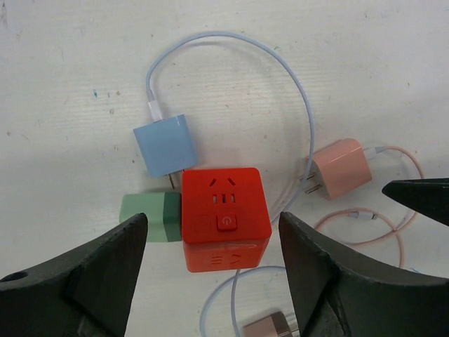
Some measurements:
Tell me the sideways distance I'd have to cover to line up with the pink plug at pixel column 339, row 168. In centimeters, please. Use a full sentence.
For the fingers to line up with the pink plug at pixel column 339, row 168, the hand should shift 10.3 centimeters to the right.

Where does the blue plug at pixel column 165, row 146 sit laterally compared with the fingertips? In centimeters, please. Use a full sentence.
Taken left-right from the claw, the blue plug at pixel column 165, row 146 is located 4.1 centimeters to the left.

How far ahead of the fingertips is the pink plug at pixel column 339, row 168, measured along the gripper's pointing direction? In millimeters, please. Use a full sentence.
To be level with the pink plug at pixel column 339, row 168, the gripper must still advance 75 millimeters.

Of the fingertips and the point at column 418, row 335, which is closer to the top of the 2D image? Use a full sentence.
The fingertips are nearer the top of the 2D image than the point at column 418, row 335.

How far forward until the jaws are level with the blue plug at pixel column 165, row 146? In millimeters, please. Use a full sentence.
The gripper's remaining advance to be level with the blue plug at pixel column 165, row 146 is 75 millimeters.

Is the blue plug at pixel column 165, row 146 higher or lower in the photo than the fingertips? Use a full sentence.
The blue plug at pixel column 165, row 146 is higher in the photo.

